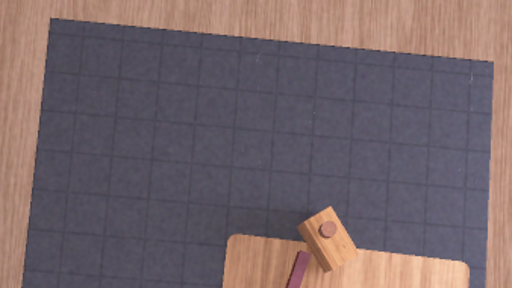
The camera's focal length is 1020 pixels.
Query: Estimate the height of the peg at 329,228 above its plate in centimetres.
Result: Roughly 1.8cm.
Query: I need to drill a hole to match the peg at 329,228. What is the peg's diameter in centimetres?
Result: Roughly 1.7cm.
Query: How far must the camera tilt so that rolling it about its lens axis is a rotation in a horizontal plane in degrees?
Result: Roughly 13°.
